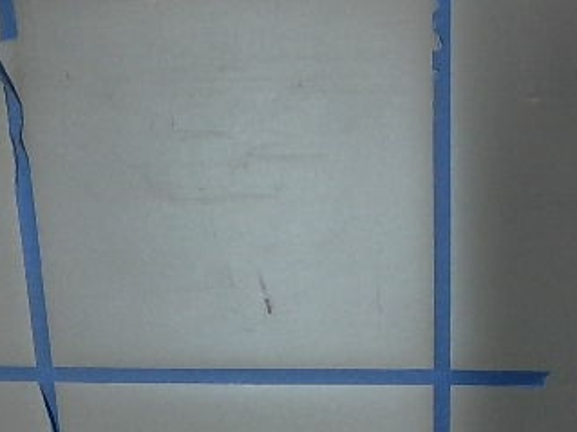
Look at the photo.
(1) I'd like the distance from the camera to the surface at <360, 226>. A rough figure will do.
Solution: The depth is 48 cm.
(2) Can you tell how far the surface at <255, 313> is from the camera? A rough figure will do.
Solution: It's about 51 cm away.
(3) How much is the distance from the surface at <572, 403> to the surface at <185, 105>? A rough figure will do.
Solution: Close to 28 cm.
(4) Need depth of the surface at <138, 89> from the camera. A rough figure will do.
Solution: I'd estimate 48 cm.
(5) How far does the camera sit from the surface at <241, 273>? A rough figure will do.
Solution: 50 cm from the camera.
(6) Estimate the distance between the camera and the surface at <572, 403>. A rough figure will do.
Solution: It's about 49 cm away.
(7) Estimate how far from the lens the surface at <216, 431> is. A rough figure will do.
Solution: 53 cm, roughly.
